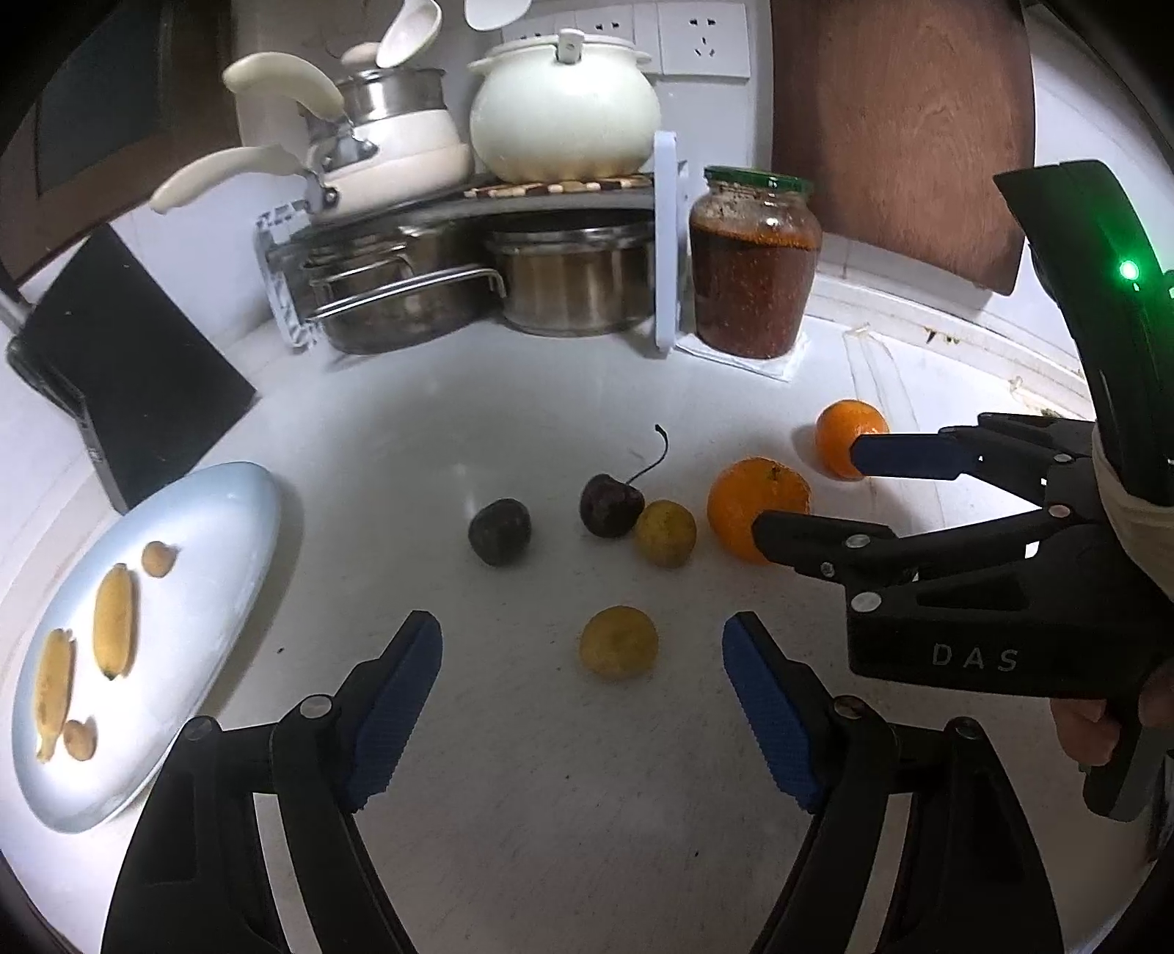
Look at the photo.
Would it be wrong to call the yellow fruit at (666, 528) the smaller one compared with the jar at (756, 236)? no
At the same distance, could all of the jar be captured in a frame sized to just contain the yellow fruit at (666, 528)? no
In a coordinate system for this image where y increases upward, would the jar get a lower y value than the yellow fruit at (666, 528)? no
